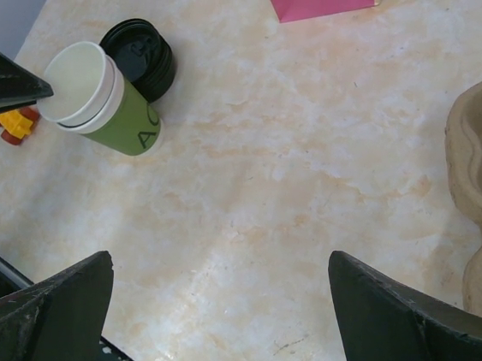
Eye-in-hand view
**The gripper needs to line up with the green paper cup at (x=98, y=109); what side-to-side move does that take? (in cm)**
left: 12.3 centimetres

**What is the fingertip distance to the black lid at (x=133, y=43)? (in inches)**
16.2 inches

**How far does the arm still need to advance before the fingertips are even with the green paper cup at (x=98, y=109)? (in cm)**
22.2 centimetres

